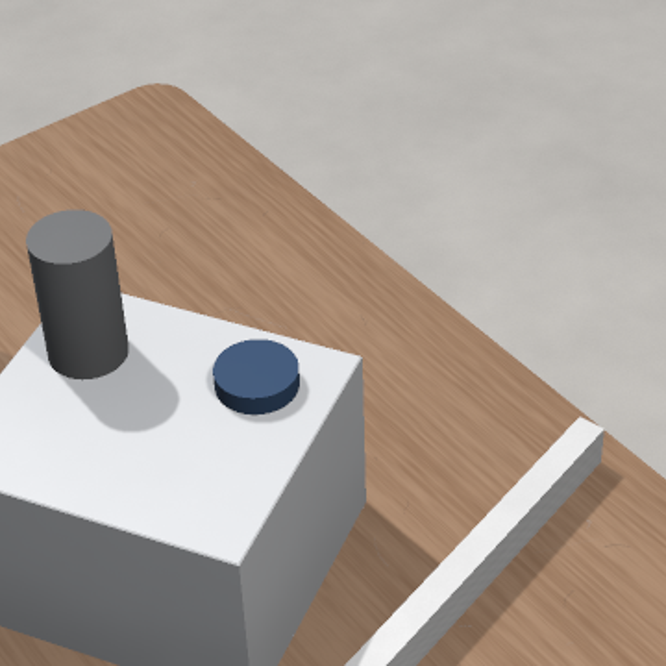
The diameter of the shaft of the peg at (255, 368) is 2.7 centimeters.
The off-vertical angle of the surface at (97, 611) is 0 degrees.
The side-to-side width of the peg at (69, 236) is 2.6 centimeters.
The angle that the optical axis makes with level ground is 42 degrees.
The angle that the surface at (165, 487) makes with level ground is 0 degrees.
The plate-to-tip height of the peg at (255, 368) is 0.7 centimeters.
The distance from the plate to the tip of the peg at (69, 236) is 4.8 centimeters.
